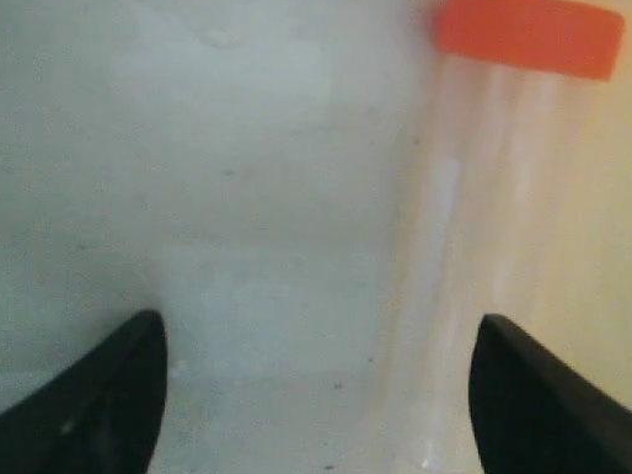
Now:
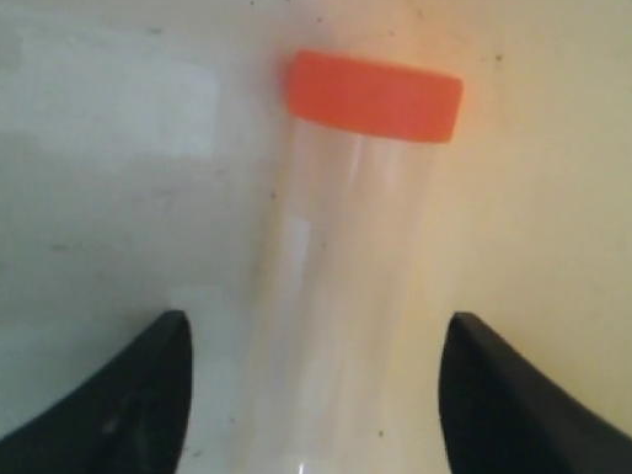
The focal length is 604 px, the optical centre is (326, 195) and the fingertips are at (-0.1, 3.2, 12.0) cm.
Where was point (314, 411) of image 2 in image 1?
[450, 360]
